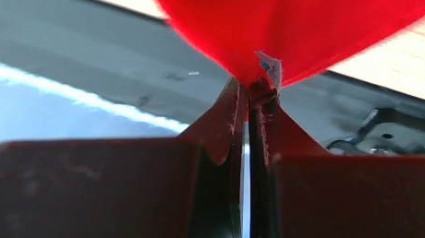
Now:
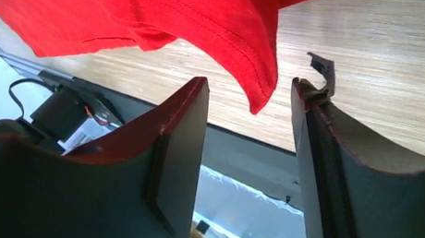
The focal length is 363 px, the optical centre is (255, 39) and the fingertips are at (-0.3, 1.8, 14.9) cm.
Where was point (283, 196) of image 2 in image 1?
[135, 97]
